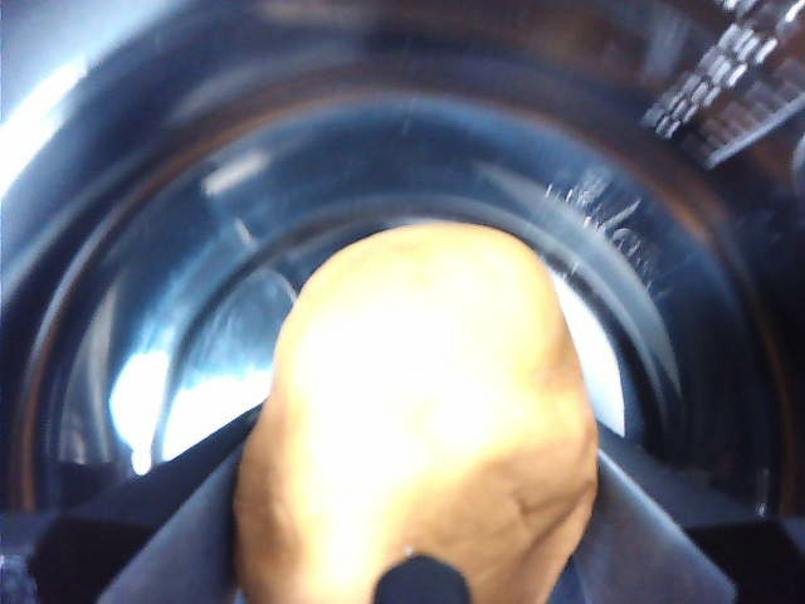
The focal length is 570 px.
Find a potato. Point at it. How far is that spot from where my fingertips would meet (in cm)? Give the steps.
Where the fingertips would meet: at (411, 409), depth ~ 13.4 cm
Potato: at (421, 429), depth ~ 7.7 cm
Ahead = object depth - fingertip depth = 7.7 - 13.4 = -5.7 cm
Right of the fingertips ~ 0.1 cm
Down from the fingertips ~ -0.8 cm
Distance = sqrt(ahead**2 + right**2 + down**2) = sqrt((-5.7)**2 + 0.1**2 + (-0.8)**2) = 5.8 cm
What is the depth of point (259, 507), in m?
0.084
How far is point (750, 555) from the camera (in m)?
0.070
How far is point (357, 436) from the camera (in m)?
0.078
